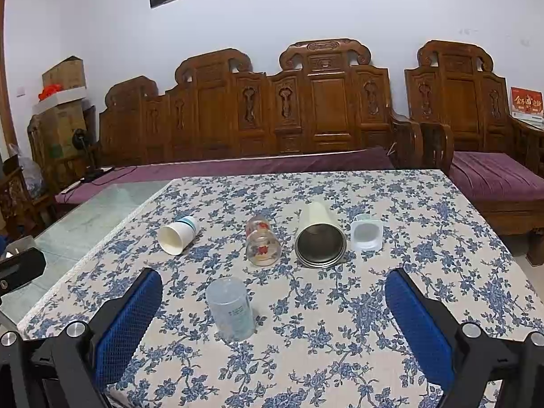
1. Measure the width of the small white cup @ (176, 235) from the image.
That'd be about 5.9 centimetres.
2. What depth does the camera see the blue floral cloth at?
Around 27.4 centimetres.
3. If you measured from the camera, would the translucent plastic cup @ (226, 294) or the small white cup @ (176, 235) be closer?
Looks like the translucent plastic cup.
